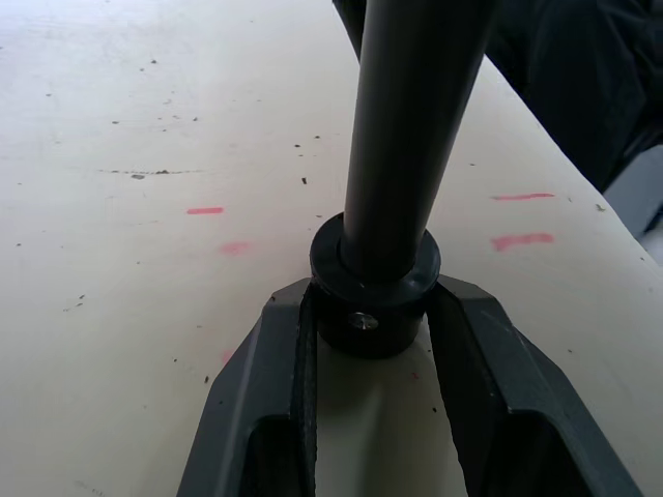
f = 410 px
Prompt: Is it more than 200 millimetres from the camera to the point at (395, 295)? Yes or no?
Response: No.

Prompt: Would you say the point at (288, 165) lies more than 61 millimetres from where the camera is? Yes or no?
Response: Yes.

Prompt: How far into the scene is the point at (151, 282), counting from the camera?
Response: 112 millimetres.

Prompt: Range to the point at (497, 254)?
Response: 127 millimetres.

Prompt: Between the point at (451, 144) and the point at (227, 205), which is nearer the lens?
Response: The point at (451, 144).

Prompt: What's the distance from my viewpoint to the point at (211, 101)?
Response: 176 millimetres.

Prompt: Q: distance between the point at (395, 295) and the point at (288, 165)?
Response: 86 millimetres.

